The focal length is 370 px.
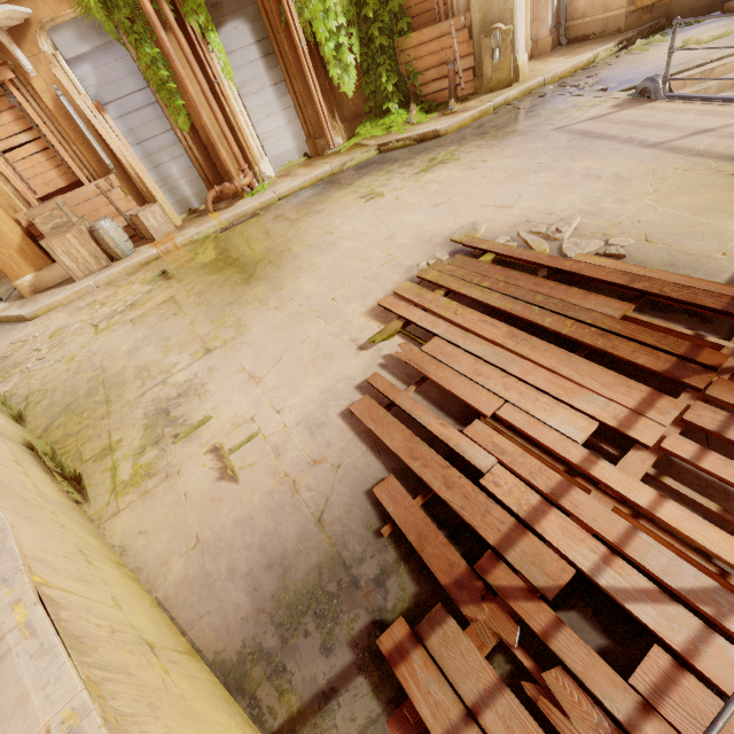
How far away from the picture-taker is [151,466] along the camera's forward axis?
353cm

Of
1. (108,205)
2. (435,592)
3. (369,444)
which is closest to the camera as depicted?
(435,592)

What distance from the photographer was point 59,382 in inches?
213

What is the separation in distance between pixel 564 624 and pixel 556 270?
306 centimetres

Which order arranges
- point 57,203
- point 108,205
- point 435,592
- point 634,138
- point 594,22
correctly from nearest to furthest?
point 435,592
point 634,138
point 57,203
point 108,205
point 594,22

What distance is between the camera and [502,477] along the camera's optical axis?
231cm

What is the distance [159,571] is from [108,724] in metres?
1.71

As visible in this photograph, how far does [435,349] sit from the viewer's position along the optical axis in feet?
10.9

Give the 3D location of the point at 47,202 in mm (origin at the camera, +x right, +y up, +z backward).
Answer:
(-6674, 3439, -7668)

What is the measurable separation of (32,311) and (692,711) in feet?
35.5

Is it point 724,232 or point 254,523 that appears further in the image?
point 724,232

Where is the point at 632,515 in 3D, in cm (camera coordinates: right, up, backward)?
(144, -81, -199)

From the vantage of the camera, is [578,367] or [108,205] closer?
[578,367]

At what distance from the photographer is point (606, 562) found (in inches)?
72.9

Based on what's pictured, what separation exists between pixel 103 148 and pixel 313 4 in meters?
5.68

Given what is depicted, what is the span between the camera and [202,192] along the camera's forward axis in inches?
377

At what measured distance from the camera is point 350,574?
2.29 metres

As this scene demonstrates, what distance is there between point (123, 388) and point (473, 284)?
449cm

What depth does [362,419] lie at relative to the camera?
305 cm

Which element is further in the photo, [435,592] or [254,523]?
[254,523]

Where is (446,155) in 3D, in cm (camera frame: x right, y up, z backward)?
(161, 427, -741)

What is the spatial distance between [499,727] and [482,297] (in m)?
3.11

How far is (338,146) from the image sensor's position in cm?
995
